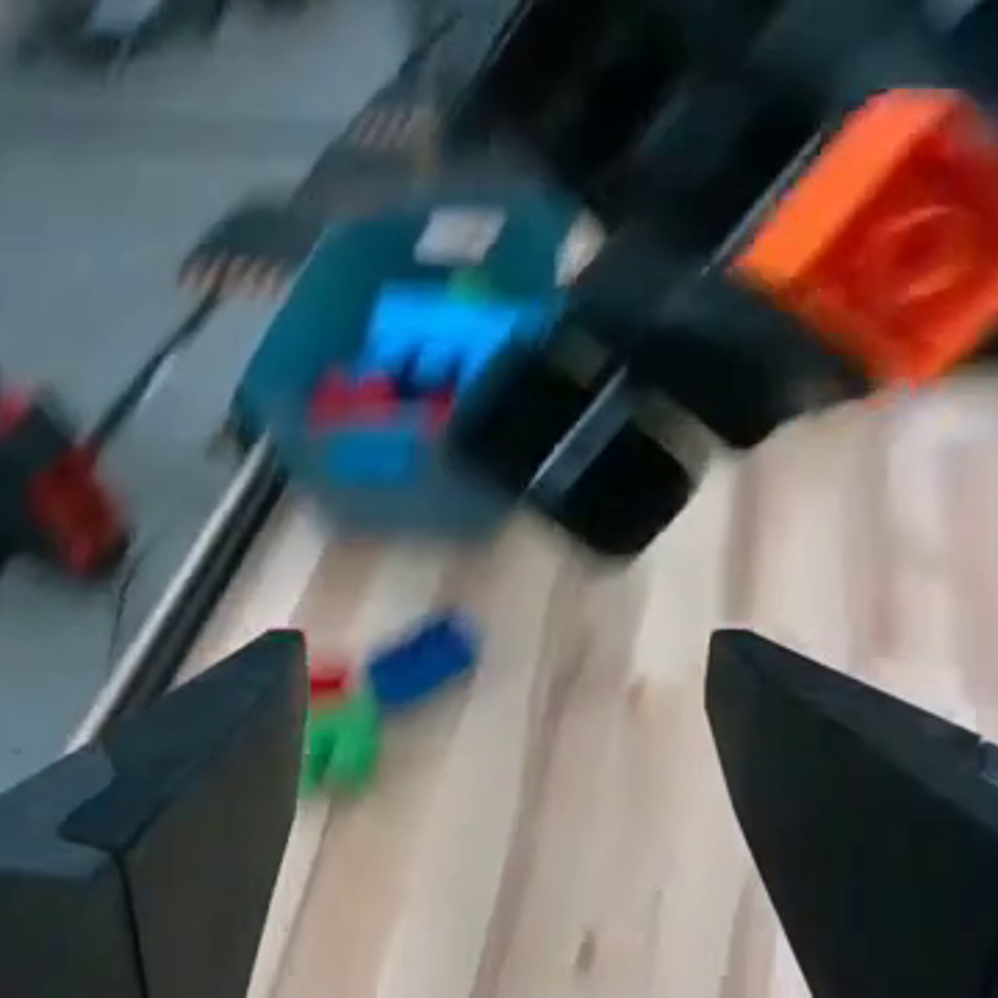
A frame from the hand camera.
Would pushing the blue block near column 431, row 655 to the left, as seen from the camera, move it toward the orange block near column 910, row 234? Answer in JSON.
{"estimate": "no"}
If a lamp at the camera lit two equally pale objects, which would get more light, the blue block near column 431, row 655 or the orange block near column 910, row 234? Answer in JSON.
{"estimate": "the orange block"}
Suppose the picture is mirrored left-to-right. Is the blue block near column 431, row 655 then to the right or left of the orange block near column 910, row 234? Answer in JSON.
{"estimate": "right"}
